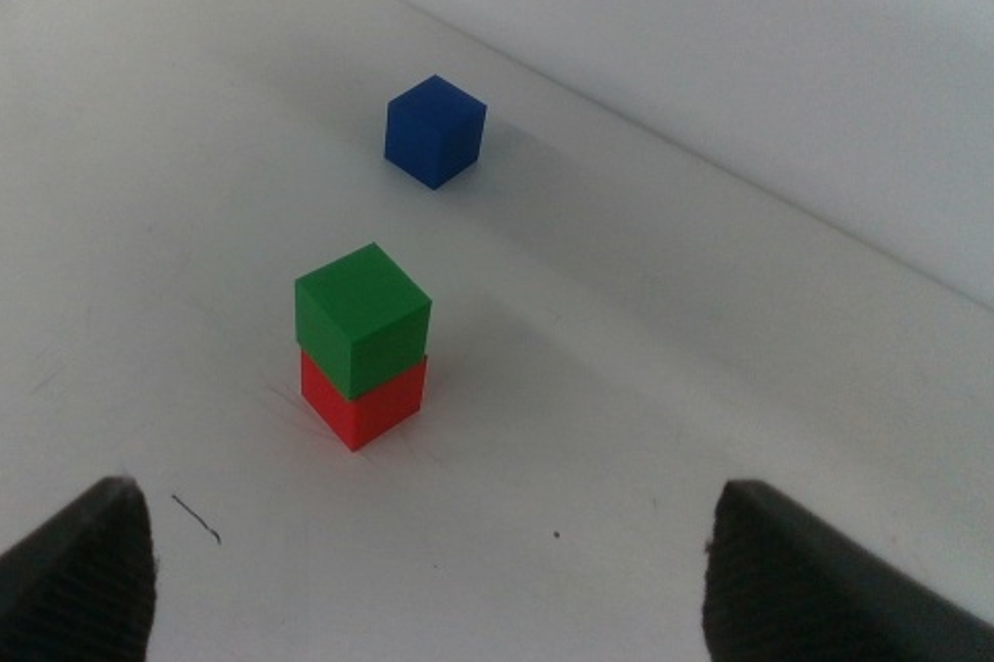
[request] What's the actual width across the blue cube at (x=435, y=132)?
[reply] ~7.9 centimeters.
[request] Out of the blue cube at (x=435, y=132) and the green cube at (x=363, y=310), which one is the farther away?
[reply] The blue cube.
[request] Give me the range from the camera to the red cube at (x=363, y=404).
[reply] ~48.8 centimeters.
